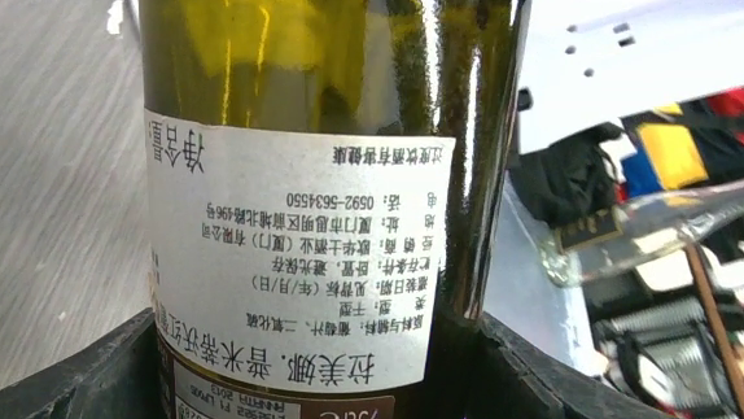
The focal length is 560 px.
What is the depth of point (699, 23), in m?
0.306
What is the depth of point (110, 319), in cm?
25.8
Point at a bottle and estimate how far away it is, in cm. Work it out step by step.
Location: (631, 232)
Endpoints: (673, 191), (690, 243)
Span in pixels = √((690 − 673)² + (243 − 191)²) = 55 px
True span ≈ 6.7 cm
Distance from the camera = focal length × true span / span in pixels = 560 × 6.7 / 55 = 68.2 cm
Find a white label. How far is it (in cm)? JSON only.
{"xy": [296, 215], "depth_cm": 9.1}
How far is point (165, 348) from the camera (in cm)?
11.3
